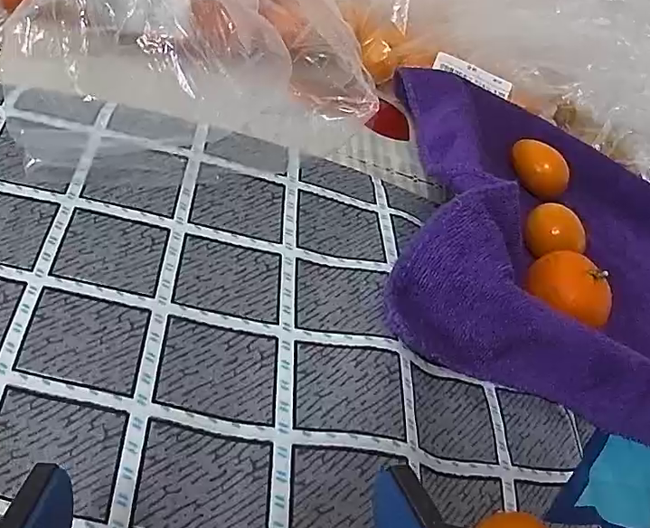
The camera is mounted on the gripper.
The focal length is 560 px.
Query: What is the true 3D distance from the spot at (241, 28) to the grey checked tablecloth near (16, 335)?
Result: about 19.6 centimetres
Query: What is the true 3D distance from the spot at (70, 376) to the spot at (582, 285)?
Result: about 19.7 centimetres
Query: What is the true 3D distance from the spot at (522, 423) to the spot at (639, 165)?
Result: about 29.2 centimetres
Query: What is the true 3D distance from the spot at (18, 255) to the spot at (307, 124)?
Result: about 14.4 centimetres
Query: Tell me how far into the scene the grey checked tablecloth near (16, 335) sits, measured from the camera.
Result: about 14.7 centimetres
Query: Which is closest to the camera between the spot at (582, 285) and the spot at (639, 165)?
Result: the spot at (582, 285)
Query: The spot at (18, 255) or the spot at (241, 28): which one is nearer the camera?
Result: the spot at (18, 255)
